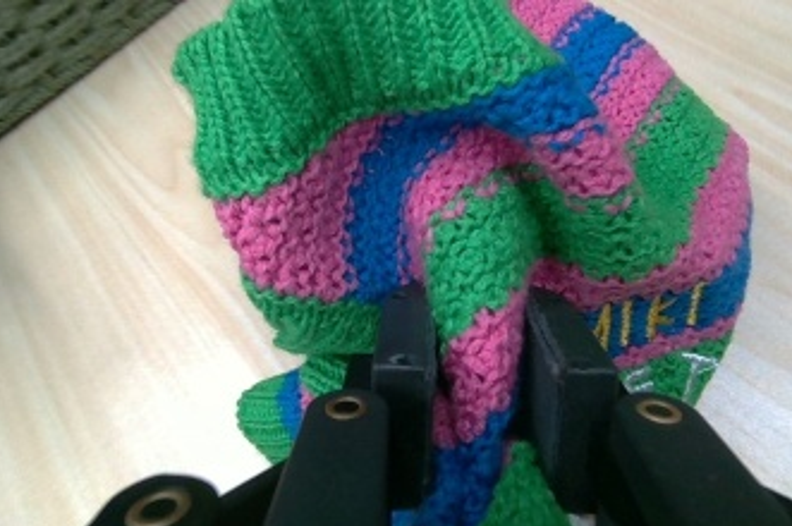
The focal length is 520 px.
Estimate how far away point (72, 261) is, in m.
0.232
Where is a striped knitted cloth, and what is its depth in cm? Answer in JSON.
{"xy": [465, 147], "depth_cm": 8.9}
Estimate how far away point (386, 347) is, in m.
0.077
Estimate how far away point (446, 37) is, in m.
0.079
